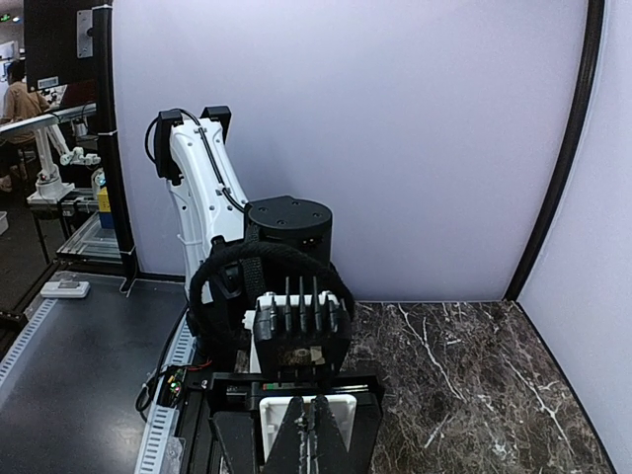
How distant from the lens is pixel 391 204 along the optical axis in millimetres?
694

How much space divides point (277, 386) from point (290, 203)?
0.411 ft

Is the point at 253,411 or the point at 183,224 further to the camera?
the point at 183,224

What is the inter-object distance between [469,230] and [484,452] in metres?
0.490

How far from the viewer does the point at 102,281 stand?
28.49 inches

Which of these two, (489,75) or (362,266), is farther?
(362,266)

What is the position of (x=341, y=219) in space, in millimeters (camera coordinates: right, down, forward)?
(72, -38, 707)

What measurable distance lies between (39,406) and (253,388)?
0.553 metres

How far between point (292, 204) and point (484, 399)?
1.843 ft

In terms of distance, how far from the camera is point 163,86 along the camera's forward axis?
55.6cm

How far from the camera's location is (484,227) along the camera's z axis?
0.735 meters

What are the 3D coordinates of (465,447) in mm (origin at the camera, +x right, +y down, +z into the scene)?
(265, 350, 447)

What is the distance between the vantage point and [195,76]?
0.551 meters

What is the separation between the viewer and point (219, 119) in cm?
40.3

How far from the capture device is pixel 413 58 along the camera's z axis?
54.3 cm

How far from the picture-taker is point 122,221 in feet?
2.220

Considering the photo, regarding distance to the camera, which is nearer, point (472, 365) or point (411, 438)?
point (411, 438)
